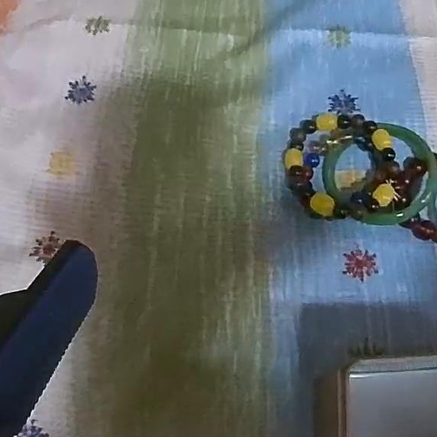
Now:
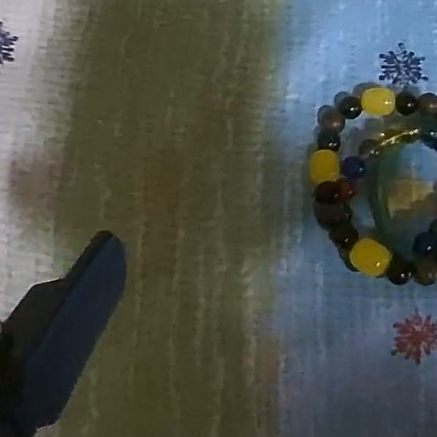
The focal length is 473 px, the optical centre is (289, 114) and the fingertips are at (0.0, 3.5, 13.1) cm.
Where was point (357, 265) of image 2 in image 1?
[313, 208]
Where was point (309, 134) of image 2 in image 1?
[284, 143]
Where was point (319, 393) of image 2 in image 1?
[296, 298]
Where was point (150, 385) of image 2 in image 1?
[187, 285]
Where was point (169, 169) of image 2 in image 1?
[200, 162]
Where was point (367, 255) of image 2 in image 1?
[319, 201]
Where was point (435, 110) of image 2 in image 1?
[361, 124]
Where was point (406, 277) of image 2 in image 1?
[346, 217]
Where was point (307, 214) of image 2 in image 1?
[284, 187]
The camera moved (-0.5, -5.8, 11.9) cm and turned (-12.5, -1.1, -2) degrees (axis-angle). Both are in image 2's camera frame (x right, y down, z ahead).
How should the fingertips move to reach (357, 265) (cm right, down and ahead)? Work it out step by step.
In image 1: (313, 208)
Lens distortion: small
With the camera's turn undone = (313, 208) rotated by (12.5, 1.1, 2) degrees = (320, 105)
Disparity in y = 105 - 265 = -160 px
Pixels from centre = 105 - 114 = -9 px
Depth = (focal length · move down - pixels from centre · move ahead) / disparity = (473 · (-5.8) - (-9) · 11.9) / (-160) = (-2743.4 - (-107.1)) / (-160) = -2636.3 / (-160) = 16.5 cm
Right of the camera ≈ 2.5 cm
Down from the camera ≈ 5.5 cm
From the fingertips = (right, down, depth) - fingertips = (2.5, 5.5, 16.5) - (0.0, 3.5, 13.1) = (2.5, 2.0, 3.4) cm
Between the fingers? no
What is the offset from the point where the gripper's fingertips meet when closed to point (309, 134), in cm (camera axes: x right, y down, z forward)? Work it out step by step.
In image 1: (284, 143)
Lens distortion: small
With the camera's turn undone = (284, 143) rotated by (12.5, 1.1, 2) degrees = (294, 39)
Disparity in y = 39 - 134 = -95 px
Pixels from centre = 39 - 114 = -75 px
Depth = (focal length · move down - pixels from centre · move ahead) / disparity = (473 · (-5.8) - (-75) · 11.9) / (-95) = (-2743.4 - (-892.5)) / (-95) = -1850.9 / (-95) = 19.5 cm
Right of the camera = (x - centre x) · depth / focal length = (309 - 289) · 19.5 / 473 = 0.8 cm
Down from the camera = (y - centre y) · depth / focal length = (134 - 114) · 19.5 / 473 = 0.8 cm
From the fingertips = (right, down, depth) - fingertips = (0.8, 0.8, 19.5) - (0.0, 3.5, 13.1) = (0.8, -2.7, 6.4) cm
Between the fingers? no
